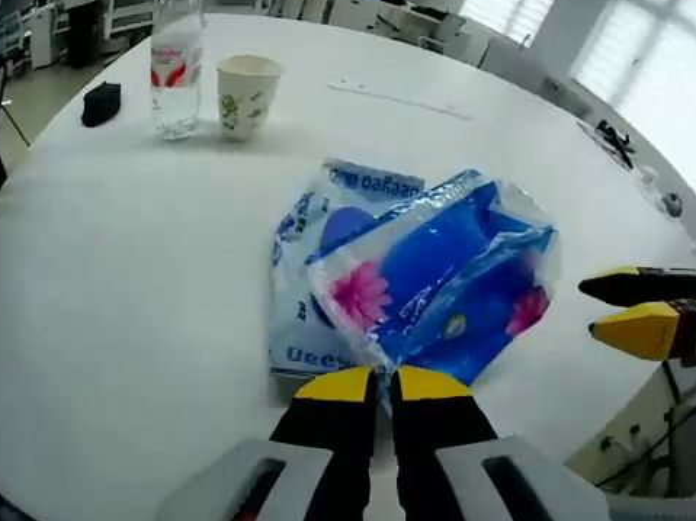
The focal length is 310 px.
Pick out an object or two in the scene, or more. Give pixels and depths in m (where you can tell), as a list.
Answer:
- blue tissue pack (439, 277): 0.141 m
- white worktop (98, 263)
- bottle (176, 57): 0.210 m

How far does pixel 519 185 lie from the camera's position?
1.372 ft

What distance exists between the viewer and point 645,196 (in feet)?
2.531

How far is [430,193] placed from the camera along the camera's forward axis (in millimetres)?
164

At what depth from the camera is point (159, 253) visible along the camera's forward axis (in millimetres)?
208

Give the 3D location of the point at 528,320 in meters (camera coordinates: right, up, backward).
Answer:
(0.115, -0.041, -0.172)

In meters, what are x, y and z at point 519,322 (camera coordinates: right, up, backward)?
(0.108, -0.042, -0.172)

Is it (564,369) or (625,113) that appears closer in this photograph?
(564,369)

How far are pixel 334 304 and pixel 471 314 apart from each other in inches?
2.64

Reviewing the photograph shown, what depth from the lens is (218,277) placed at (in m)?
0.212

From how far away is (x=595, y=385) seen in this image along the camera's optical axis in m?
0.220

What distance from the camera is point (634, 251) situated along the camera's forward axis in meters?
0.425

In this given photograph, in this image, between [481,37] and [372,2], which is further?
[481,37]

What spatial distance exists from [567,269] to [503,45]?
184.5 centimetres

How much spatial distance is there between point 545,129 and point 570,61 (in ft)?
7.922

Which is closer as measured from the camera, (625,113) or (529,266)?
(529,266)

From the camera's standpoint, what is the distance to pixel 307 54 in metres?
0.548

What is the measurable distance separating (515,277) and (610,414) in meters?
0.238
